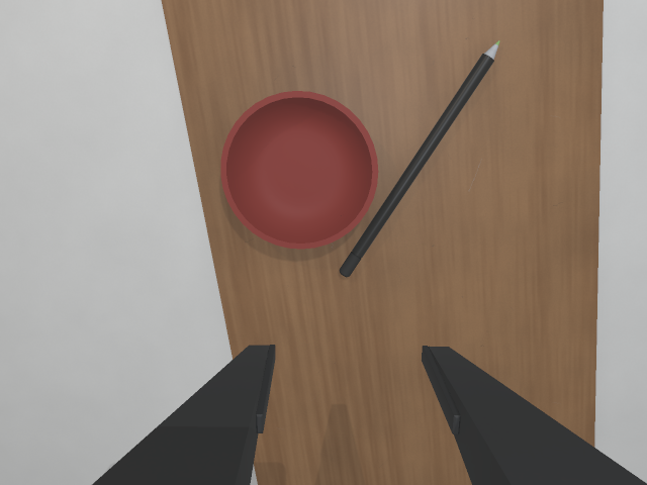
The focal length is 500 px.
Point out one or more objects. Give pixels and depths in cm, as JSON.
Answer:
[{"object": "bowl", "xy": [299, 170], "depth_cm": 26.3}, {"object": "pen", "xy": [420, 160], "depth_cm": 25.7}]

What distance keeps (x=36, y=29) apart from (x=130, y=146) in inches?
2.85

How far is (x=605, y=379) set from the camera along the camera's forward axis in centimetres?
29.8

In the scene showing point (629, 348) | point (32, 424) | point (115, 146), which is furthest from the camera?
point (32, 424)

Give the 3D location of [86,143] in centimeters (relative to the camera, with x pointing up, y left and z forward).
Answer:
(5.4, 12.9, 26.9)

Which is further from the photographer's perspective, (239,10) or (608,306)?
(608,306)

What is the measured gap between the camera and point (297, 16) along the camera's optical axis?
246 millimetres

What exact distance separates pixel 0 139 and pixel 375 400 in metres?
0.26

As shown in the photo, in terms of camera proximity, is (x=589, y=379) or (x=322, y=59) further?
(x=589, y=379)

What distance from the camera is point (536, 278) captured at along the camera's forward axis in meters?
0.28

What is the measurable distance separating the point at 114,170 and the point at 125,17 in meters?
0.08

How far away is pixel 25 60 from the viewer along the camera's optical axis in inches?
10.16

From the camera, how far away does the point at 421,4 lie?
243 millimetres

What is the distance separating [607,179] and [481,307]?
0.10 metres

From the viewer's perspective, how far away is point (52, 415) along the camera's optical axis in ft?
1.04

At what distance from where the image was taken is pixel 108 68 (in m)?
0.26

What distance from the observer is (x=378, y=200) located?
0.27m

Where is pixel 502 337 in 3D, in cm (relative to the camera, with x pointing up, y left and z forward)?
(-5.6, -10.5, 29.0)
